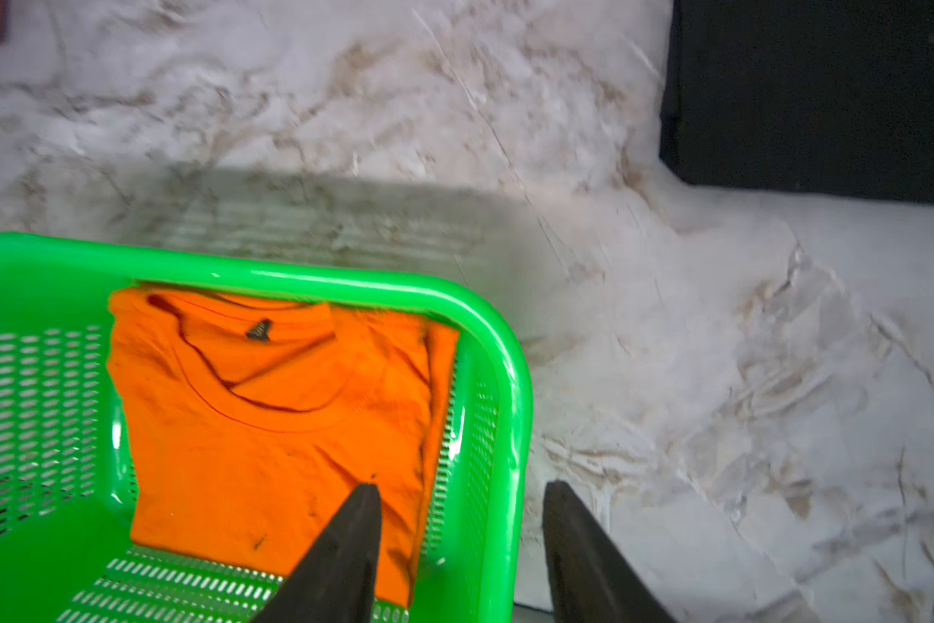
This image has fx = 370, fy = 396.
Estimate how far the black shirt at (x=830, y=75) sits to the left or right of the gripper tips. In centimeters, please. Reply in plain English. Laterally, the black shirt at (x=830, y=75) lies away from the gripper tips by 24.8cm to the right.
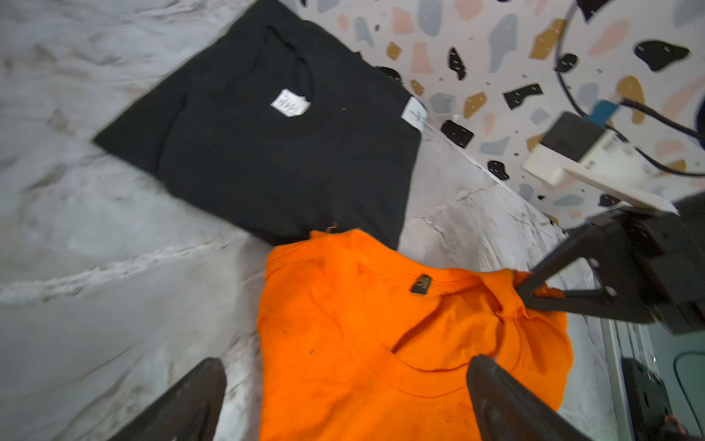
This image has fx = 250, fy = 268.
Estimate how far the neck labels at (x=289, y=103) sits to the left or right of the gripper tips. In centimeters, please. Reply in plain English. Laterally, the neck labels at (x=289, y=103) lies away from the gripper tips by 5.8cm to the left.
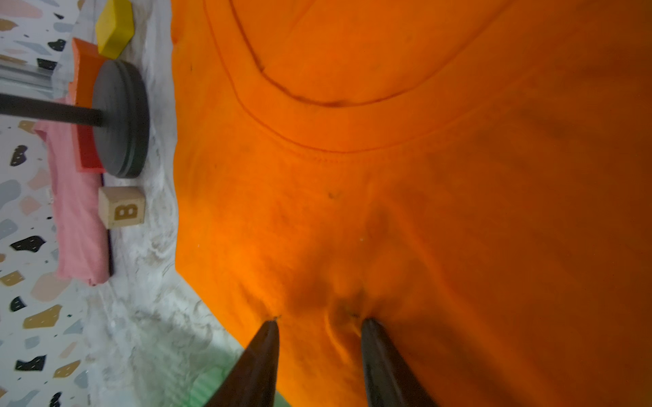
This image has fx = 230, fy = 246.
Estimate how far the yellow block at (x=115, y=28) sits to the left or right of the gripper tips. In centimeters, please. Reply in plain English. Laterally, the yellow block at (x=115, y=28) lies away from the gripper tips by 19.5cm to the left.
